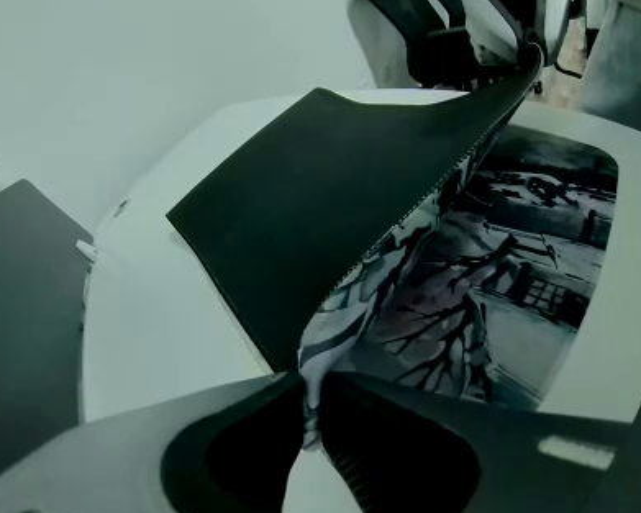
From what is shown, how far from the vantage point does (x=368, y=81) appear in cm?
125.0

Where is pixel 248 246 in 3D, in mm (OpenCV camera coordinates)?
(-68, -9, 227)

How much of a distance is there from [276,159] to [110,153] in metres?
0.75

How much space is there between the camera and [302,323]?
0.16 meters

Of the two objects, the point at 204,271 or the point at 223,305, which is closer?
the point at 223,305

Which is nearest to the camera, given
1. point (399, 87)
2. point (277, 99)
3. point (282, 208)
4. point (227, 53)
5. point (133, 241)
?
point (282, 208)

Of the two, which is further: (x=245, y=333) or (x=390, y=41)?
(x=390, y=41)

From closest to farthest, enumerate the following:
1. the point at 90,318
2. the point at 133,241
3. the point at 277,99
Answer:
the point at 90,318 < the point at 133,241 < the point at 277,99

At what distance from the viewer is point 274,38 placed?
82.1cm

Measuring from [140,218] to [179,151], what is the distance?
1.003 ft

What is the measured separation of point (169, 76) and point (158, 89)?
0.204ft

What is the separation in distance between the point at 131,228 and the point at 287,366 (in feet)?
1.57

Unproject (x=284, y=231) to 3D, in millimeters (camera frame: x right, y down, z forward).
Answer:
(-32, -22, 219)

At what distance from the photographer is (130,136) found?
64.9 centimetres

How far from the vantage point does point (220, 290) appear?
21.4 centimetres

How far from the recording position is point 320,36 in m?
0.94

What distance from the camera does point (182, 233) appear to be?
28.5cm

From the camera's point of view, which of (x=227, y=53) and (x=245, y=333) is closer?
(x=245, y=333)

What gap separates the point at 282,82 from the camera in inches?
36.92

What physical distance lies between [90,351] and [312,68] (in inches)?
51.06

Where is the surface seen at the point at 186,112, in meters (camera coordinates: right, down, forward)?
(-0.479, -0.522, 0.741)

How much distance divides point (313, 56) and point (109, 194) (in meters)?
1.06

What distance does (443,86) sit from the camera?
3.648 feet
